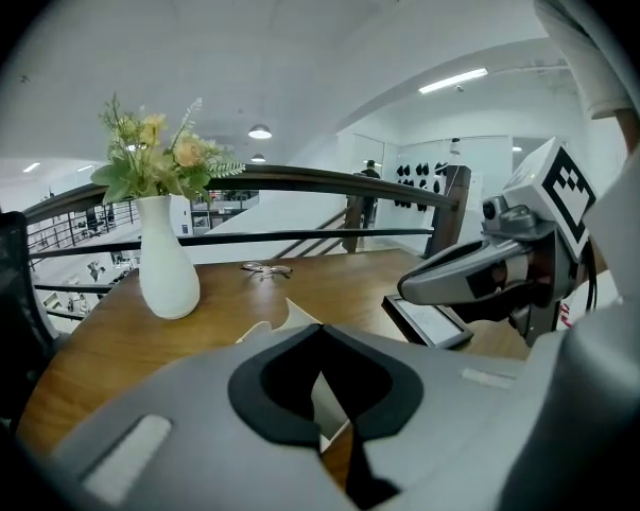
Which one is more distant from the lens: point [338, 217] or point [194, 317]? point [338, 217]
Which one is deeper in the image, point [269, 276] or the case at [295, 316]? point [269, 276]
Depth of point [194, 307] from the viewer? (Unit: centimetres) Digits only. 23.7
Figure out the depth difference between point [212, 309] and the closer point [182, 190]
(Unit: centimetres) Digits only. 5.7
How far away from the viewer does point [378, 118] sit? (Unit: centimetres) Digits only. 255.8
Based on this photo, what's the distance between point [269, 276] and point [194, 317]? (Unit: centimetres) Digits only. 18.9
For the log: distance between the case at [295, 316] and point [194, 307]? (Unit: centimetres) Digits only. 18.6
